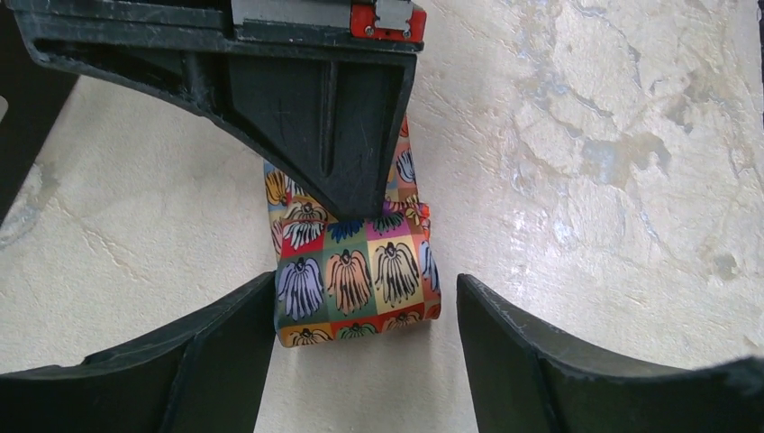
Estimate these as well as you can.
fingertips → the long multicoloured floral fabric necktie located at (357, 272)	1.8 cm.
